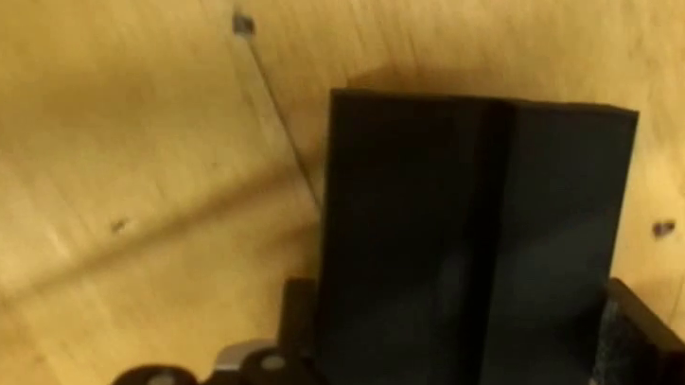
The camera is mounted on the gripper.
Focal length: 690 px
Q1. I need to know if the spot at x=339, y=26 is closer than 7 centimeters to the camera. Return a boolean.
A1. false

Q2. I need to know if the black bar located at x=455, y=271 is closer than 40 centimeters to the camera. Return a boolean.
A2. true

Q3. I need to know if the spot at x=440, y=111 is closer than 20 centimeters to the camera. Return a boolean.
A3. true

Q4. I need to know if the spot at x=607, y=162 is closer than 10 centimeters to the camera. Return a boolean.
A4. false

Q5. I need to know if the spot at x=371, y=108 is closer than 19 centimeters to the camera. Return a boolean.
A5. true

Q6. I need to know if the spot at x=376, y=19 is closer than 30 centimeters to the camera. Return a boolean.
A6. true

